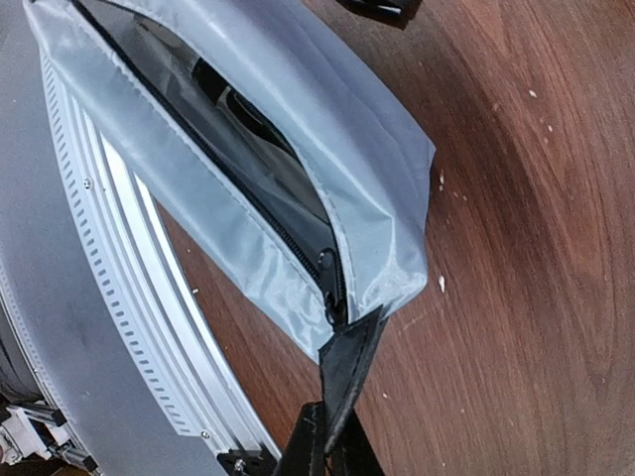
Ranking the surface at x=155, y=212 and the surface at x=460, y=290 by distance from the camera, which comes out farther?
The surface at x=155, y=212
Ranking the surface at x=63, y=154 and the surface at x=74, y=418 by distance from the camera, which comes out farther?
The surface at x=74, y=418
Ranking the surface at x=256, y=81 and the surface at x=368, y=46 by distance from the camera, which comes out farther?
The surface at x=368, y=46
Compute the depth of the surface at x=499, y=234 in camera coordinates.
17.6 centimetres
